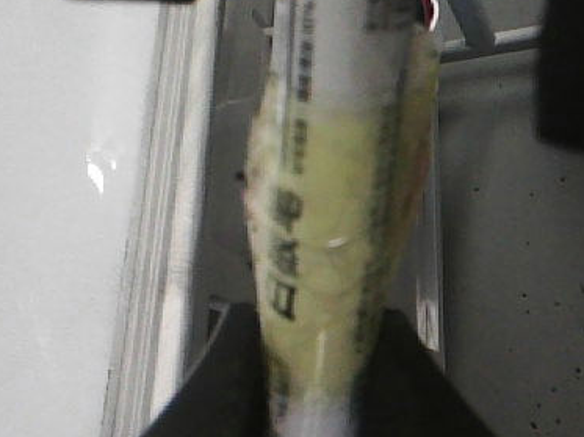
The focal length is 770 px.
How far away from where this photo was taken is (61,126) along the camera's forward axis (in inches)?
8.17

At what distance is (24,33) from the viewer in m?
0.209

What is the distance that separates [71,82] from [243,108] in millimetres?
50

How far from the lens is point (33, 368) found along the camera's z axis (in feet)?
0.626

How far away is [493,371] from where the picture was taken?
3.332 feet

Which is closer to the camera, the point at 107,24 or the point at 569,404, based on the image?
the point at 107,24

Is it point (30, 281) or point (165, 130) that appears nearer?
point (30, 281)

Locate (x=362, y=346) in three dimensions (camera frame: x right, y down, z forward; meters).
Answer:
(0.009, 0.015, 0.095)

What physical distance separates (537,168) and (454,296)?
0.213m

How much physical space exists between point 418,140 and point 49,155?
14.4 cm

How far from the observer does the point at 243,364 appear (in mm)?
96

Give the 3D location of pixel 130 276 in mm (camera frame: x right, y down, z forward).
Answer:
(-42, 15, 205)

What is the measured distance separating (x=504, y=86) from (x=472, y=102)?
5.2 centimetres

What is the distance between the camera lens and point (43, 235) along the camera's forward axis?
19.9cm

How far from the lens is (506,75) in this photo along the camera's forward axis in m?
1.120

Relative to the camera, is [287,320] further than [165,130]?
No

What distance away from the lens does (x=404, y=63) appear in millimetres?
73

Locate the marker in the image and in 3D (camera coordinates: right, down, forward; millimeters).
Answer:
(340, 195), at (5, -2, 78)
